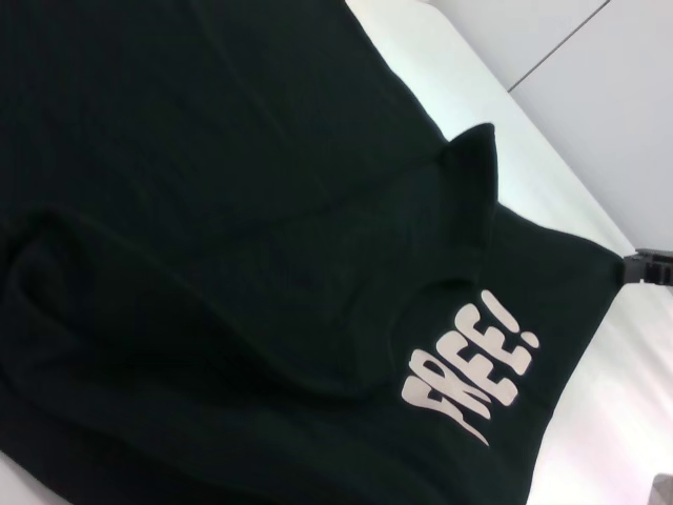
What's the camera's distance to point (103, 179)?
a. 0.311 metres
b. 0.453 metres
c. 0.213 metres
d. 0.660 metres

a

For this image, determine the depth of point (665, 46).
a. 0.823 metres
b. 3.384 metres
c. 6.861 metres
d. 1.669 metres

a

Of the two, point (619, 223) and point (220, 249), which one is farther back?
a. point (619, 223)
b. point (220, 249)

a

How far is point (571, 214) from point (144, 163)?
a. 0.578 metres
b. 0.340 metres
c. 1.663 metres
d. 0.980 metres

a

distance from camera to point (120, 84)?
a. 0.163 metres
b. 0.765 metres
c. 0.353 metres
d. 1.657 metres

c

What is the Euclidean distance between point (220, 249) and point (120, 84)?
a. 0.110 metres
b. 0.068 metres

a

